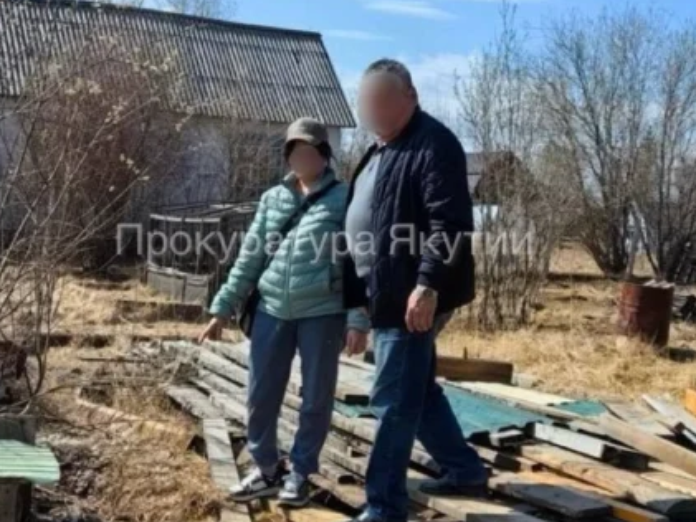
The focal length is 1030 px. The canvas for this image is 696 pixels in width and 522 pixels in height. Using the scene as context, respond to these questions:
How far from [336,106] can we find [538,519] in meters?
22.9

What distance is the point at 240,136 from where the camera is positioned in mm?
20264

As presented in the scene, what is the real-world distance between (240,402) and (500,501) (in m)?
2.54

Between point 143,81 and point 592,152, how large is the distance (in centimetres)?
1854

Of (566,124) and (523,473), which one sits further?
(566,124)

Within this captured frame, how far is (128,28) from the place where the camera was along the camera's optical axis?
22.0 ft

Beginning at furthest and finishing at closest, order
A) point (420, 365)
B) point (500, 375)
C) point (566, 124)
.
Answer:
1. point (566, 124)
2. point (500, 375)
3. point (420, 365)

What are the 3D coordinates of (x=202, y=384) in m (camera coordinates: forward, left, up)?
(7.31, 1.04, -0.88)

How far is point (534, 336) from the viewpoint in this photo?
13.7 meters

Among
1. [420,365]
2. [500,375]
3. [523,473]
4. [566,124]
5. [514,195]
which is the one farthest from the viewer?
[566,124]

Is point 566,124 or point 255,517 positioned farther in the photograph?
point 566,124

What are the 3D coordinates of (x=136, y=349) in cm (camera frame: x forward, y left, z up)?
(973, 201, -84)

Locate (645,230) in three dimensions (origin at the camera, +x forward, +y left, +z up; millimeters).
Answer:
(23106, -6656, 688)

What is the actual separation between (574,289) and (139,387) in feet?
46.5

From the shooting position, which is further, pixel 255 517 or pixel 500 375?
pixel 500 375

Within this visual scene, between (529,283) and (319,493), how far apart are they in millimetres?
10631

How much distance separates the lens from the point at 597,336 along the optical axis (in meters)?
13.9

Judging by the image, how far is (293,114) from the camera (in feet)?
82.3

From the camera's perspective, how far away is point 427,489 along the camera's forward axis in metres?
4.48

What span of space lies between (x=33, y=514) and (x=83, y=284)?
1096 centimetres

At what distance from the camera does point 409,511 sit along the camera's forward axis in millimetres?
4376

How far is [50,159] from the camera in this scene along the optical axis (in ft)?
17.4

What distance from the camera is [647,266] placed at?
2531 cm
